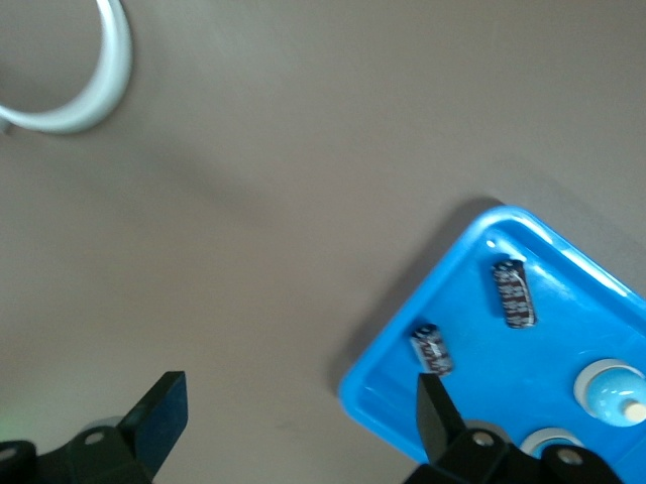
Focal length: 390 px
Prompt: What depth does the camera see the dark cylindrical capacitor at (510, 277) at? I need it in centimetres. Don't use digits.
Response: thirty-six centimetres

Prompt: For alignment with the dark cylindrical capacitor at (510, 277), how should the TCP move across and up or down in its own frame? I need it in centimetres. Don't use digits.
Response: eighteen centimetres to the right, two centimetres up

